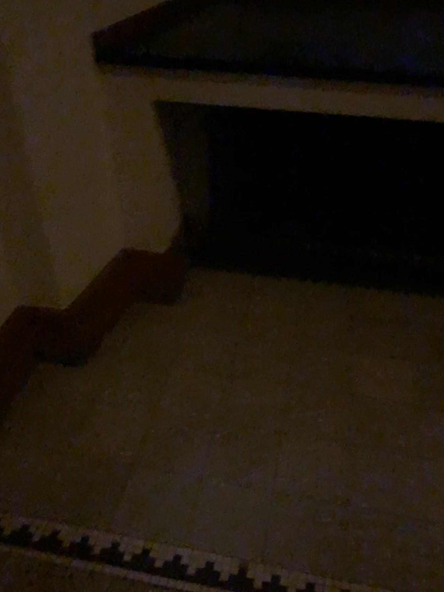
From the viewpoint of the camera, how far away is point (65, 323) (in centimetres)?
181

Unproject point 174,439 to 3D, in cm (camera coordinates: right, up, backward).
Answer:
(-14, -43, -162)

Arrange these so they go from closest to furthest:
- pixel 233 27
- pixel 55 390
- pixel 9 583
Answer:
pixel 9 583 → pixel 55 390 → pixel 233 27

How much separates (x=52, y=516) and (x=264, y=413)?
2.20 ft

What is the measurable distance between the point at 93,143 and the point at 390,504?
4.43 feet

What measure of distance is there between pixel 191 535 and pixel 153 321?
85 centimetres

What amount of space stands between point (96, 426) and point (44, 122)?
88cm

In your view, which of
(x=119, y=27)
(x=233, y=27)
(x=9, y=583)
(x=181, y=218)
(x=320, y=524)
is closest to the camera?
(x=9, y=583)

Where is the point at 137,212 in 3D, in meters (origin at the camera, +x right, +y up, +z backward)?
(-0.30, 0.30, -1.96)

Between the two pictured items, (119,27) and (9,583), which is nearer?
(9,583)

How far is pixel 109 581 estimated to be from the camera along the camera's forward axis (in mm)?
1292

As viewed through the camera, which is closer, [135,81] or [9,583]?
[9,583]

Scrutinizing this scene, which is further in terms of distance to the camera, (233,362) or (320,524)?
(233,362)

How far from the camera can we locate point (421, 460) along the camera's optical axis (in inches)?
61.8

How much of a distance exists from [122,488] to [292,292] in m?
1.04

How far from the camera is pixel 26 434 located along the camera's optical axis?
1.62 m

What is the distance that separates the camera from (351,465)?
5.10 feet

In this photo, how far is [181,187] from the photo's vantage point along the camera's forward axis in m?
2.05

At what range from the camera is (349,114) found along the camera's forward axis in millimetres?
1627

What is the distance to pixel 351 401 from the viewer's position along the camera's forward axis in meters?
1.74

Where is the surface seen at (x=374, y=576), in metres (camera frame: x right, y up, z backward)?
(0.37, -0.67, -1.31)

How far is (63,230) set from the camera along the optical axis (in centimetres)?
164

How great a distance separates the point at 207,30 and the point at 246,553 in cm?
192
